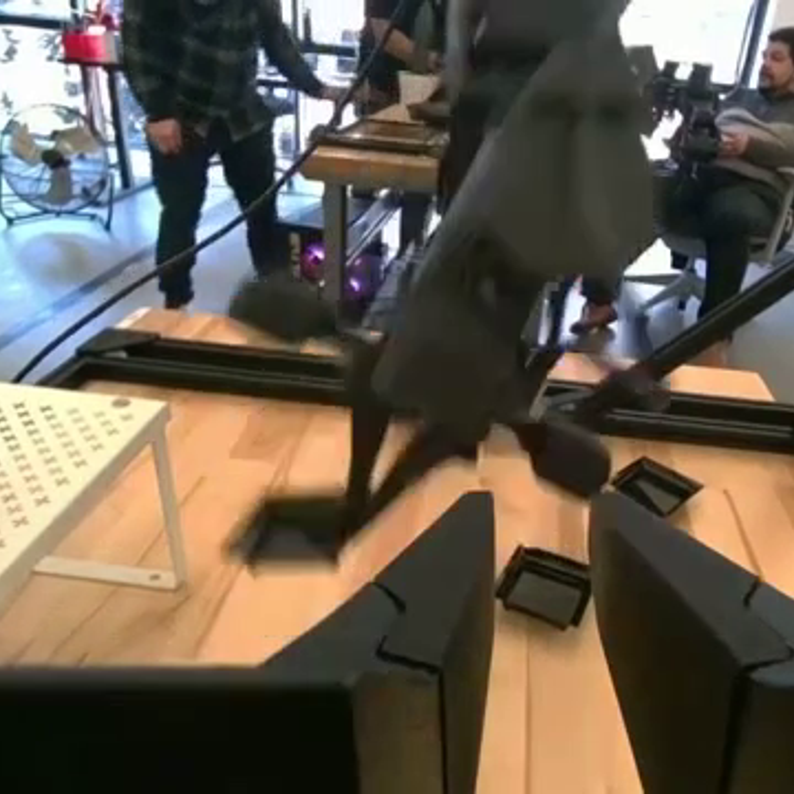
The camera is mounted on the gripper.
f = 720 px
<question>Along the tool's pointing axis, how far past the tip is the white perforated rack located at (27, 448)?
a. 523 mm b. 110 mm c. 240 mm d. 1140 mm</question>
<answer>c</answer>
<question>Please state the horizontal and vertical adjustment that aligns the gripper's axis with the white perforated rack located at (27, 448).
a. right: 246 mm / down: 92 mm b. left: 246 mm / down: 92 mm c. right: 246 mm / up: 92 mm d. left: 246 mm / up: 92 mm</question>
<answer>b</answer>
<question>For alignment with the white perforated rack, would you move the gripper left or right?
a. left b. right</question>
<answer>a</answer>
